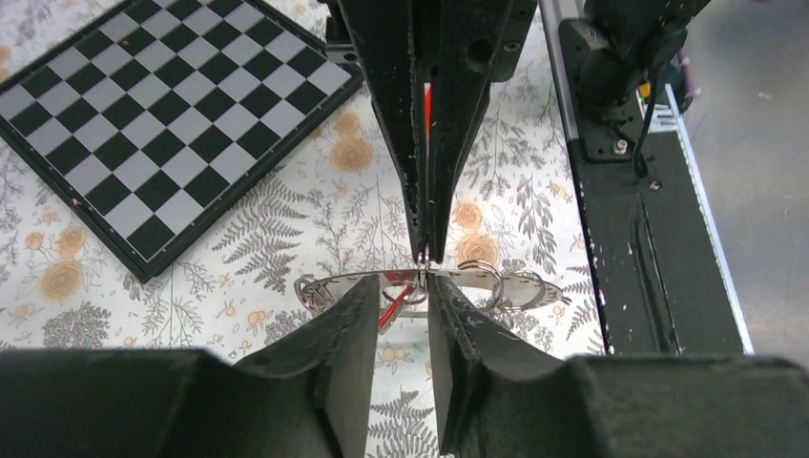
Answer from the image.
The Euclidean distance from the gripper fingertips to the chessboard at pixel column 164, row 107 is 430 millimeters.
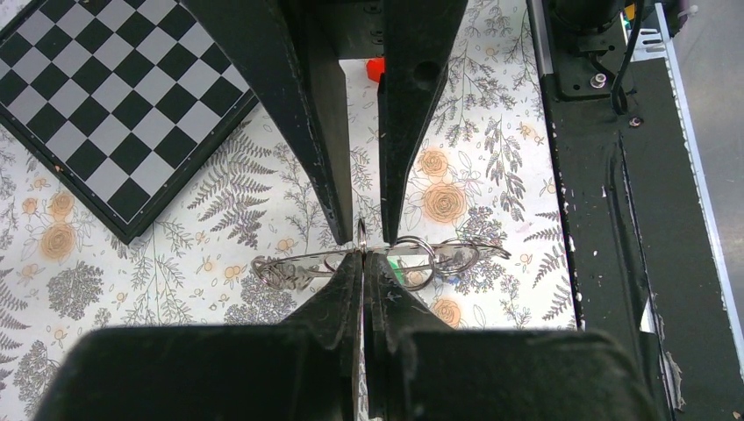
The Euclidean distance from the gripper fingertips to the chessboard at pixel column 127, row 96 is 400 millimeters.
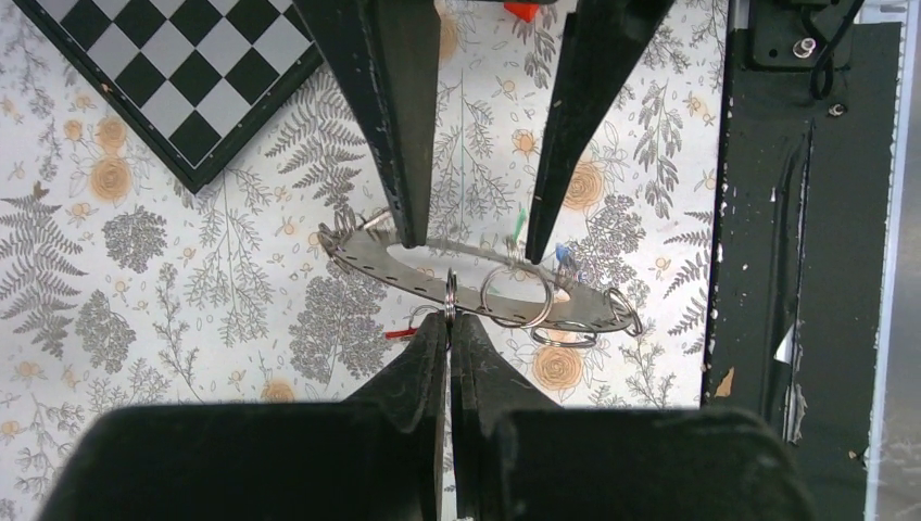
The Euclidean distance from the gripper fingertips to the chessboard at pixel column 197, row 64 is 375 millimeters.
